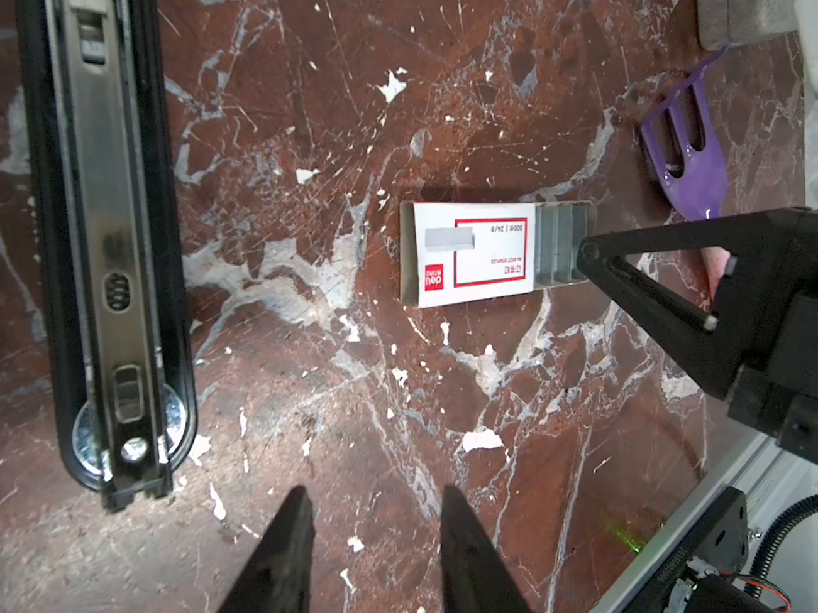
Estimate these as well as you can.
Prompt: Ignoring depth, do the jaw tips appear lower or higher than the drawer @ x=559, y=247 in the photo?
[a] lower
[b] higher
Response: [a]

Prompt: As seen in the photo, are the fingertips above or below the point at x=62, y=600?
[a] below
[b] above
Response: [b]

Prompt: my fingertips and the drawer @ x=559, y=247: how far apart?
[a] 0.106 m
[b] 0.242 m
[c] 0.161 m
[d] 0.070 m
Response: [c]

